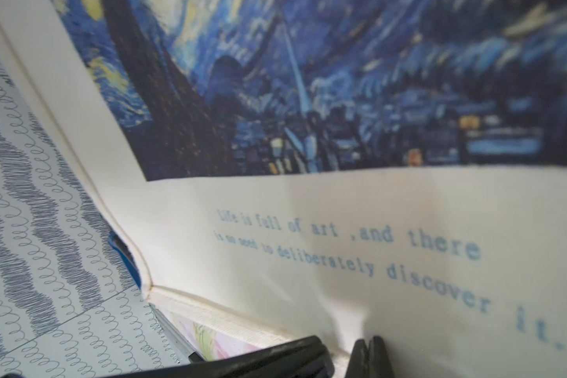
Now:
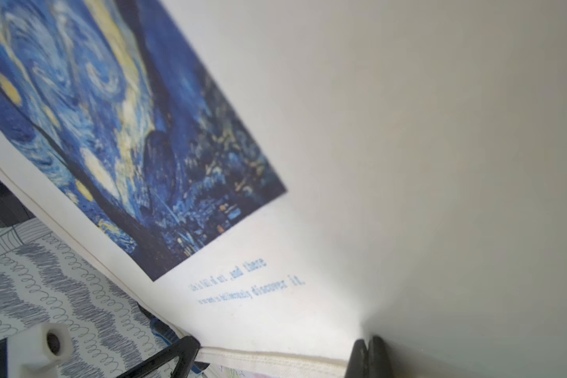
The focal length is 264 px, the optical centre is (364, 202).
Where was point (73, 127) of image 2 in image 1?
out of view
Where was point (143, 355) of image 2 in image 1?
[84, 261]
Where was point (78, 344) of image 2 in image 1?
[3, 226]
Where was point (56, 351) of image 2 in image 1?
out of view
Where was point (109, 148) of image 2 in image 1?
out of view
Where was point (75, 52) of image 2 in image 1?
out of view
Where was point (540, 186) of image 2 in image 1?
out of view
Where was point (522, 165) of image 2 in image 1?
out of view
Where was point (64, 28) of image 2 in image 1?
out of view
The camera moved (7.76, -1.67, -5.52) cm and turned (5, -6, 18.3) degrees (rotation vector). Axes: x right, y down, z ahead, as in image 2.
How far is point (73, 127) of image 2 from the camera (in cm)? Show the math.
Same point in image 1: out of view, so can't triangulate
Depth ≈ 11.3 cm
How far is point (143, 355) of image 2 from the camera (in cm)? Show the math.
Same point in image 1: (84, 261)
Lens distortion: small, but non-square pixels can throw off triangulation
Depth ≈ 53.9 cm
